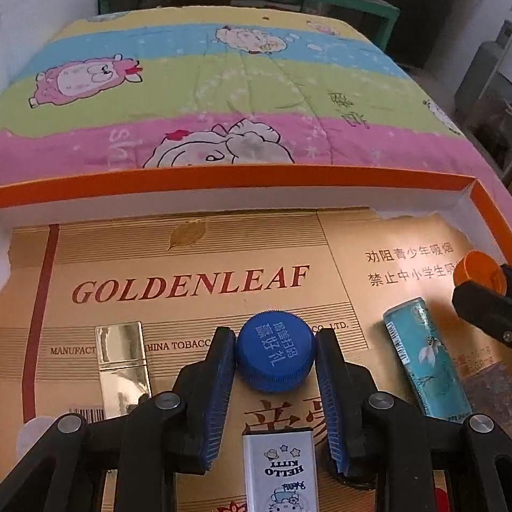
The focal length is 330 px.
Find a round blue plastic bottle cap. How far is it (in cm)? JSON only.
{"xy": [276, 350], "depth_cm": 11.9}
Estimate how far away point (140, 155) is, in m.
0.193
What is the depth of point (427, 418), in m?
0.073
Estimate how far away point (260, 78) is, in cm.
28.3
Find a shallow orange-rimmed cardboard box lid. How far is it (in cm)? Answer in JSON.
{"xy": [229, 177], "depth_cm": 15.8}
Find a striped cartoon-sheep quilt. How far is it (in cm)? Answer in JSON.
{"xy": [229, 87], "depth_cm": 26.3}
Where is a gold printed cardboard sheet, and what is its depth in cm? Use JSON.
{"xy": [197, 281], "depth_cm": 15.0}
